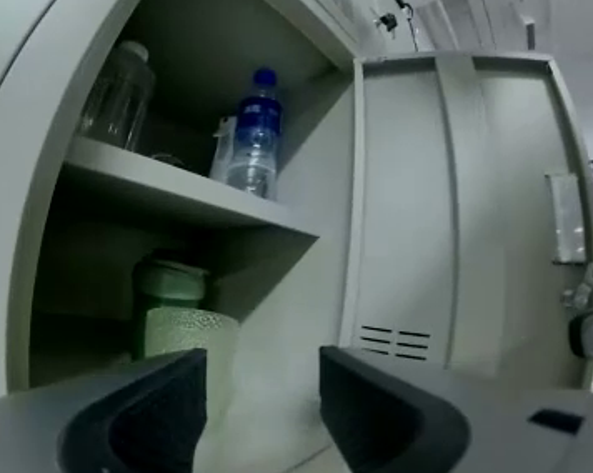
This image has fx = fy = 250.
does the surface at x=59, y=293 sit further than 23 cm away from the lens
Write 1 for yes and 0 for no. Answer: 1
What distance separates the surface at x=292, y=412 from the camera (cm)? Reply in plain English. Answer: The surface at x=292, y=412 lies at roughly 23.3 cm from the camera.
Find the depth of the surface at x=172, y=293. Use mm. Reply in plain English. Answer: Along the camera's viewing axis, the surface at x=172, y=293 is 250 mm out.
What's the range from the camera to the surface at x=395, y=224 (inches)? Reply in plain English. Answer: The camera is separated from the surface at x=395, y=224 by 10.0 in.
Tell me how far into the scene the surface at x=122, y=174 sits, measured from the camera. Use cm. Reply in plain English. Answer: The surface at x=122, y=174 lies at roughly 13.9 cm from the camera.
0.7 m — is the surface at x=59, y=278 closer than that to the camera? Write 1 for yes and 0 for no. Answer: 1
